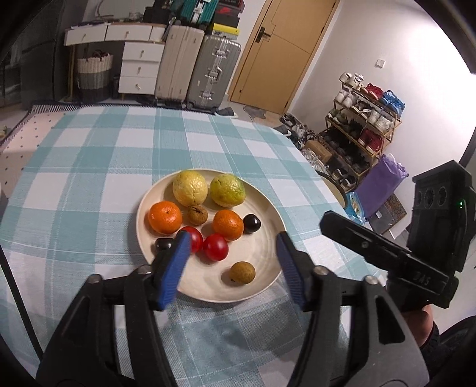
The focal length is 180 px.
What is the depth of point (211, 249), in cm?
22.0
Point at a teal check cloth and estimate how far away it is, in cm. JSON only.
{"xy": [260, 335], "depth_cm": 17.7}
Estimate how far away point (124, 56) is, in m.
1.229
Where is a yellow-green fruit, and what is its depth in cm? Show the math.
Position in the image: (190, 190)
Edges: (187, 170), (192, 205)
Size in the image = sqrt((192 - 187)**2 + (205 - 170)**2) = 35 px
True size ~ 5.3 cm
Distance from the camera = focal length * true size / size in the image = 180 * 5.3 / 35 = 27.3 cm
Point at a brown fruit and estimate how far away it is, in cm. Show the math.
Position in the image: (197, 214)
Edges: (196, 205), (199, 225)
Size in the image = sqrt((199 - 196)**2 + (225 - 205)**2) = 20 px
True size ~ 3.0 cm
Distance from the camera = focal length * true size / size in the image = 180 * 3.0 / 20 = 27.0 cm
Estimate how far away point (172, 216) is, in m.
0.228
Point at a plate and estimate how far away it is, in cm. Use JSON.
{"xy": [205, 281], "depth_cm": 21.2}
